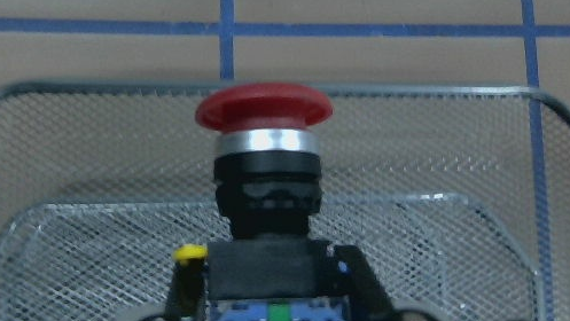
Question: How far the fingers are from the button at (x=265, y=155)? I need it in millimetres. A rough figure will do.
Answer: 39

